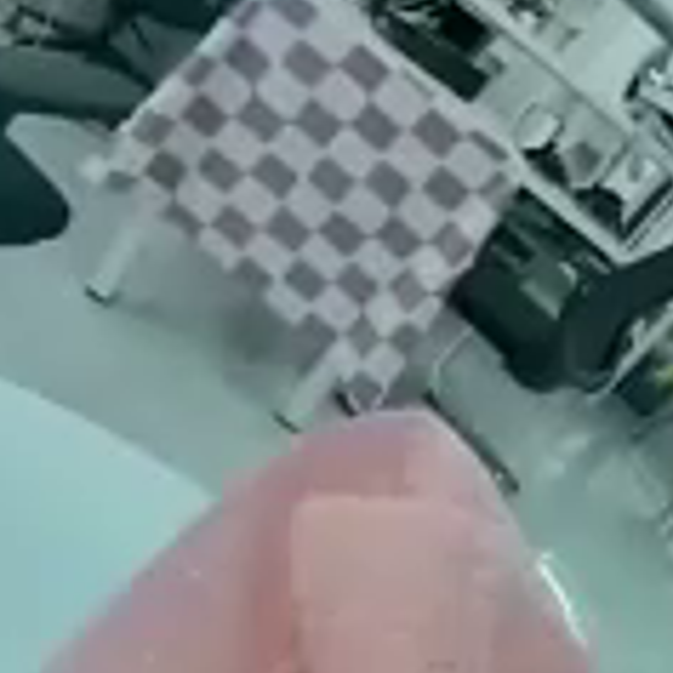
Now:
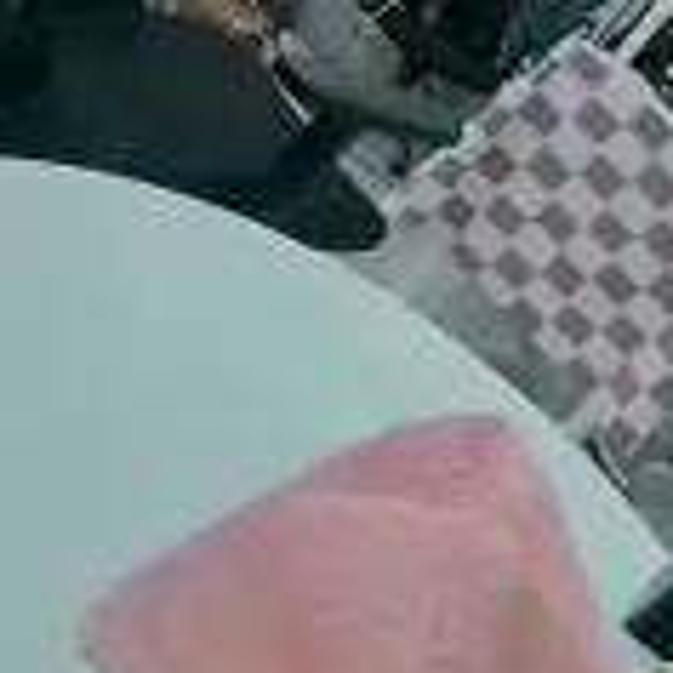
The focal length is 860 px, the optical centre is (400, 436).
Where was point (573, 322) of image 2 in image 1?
[303, 277]
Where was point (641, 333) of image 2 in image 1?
[374, 281]
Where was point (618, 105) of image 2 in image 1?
[328, 46]
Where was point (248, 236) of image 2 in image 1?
out of view
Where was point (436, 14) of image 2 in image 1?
out of view
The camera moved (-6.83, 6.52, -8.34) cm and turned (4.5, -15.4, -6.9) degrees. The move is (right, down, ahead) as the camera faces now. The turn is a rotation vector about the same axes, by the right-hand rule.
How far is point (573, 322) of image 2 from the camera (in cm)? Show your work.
In image 1: (303, 277)
Lens distortion: small
Without the rotation = (303, 277) rotated by (-4.5, 15.4, 6.9) degrees = (551, 349)
Parallax in y = 349 - 322 = 27 px
Pixels from centre = 349 - 436 = -87 px
Depth = (focal length * move down - pixels from centre * move ahead) / parallax = (860 * 6.52 - (-87) * (-8.34)) / 27 = (5607.2 - 725.58) / 27 = 4881.62 / 27 = 180.8 cm
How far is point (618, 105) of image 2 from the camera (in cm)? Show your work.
In image 1: (328, 46)
Lens distortion: too large to triangulate
Depth ~ 162.6 cm
